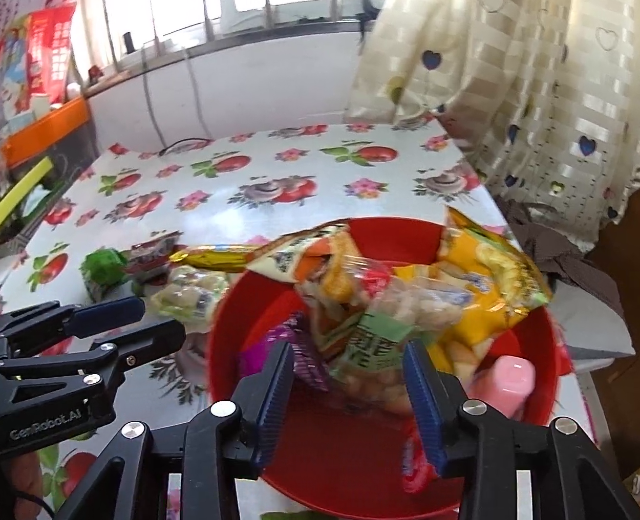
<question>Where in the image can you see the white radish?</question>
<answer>There isn't a white radish in this view.</answer>
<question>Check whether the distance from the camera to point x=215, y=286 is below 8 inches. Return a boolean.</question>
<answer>False</answer>
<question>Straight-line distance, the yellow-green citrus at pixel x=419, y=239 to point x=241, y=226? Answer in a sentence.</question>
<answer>I'd need a view that shows the yellow-green citrus, and this one doesn't.</answer>
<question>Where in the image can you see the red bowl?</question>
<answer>x=542, y=327</answer>
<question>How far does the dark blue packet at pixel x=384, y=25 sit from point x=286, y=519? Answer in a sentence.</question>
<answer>I can't answer that: there isn't a dark blue packet in the photo.</answer>
